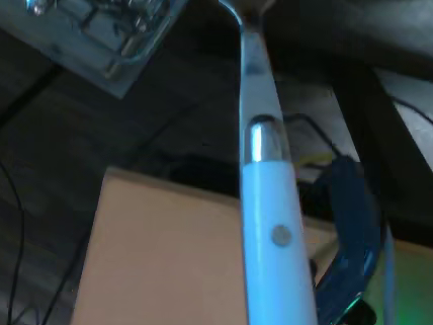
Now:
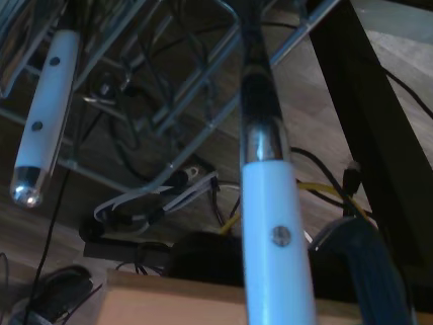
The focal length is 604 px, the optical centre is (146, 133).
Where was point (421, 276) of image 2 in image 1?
[399, 211]
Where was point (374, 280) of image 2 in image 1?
[347, 194]
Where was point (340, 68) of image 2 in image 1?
[360, 109]
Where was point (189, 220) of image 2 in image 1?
hidden
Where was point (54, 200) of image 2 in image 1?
hidden
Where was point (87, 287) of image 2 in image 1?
out of view
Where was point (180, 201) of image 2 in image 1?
hidden
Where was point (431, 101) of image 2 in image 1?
out of view
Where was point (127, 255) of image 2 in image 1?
out of view
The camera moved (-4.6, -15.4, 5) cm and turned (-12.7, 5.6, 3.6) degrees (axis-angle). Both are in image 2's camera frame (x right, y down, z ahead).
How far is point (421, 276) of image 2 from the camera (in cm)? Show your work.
Same point in image 1: (399, 211)
Lens distortion: small
Without the rotation = (399, 211) rotated by (12.7, -5.6, -3.6) degrees = (332, 62)
Disparity in y = 62 - 276 = -214 px
Pixels from centre = 62 - 133 = -71 px
Depth = (focal length * move down - pixels from centre * move ahead) / disparity = (604 * (-15.4) - (-71) * 5) / (-214) = (-9301.6 - (-355)) / (-214) = -8946.6 / (-214) = 41.8 cm
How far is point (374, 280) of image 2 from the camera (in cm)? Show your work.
Same point in image 1: (347, 194)
Lens distortion: small
Without the rotation = (347, 194) rotated by (12.7, -5.6, -3.6) degrees = (283, 49)
Disparity in y = 49 - 280 = -231 px
Pixels from centre = 49 - 133 = -84 px
Depth = (focal length * move down - pixels from centre * move ahead) / disparity = (604 * (-15.4) - (-84) * 5) / (-231) = (-9301.6 - (-420)) / (-231) = -8881.6 / (-231) = 38.4 cm
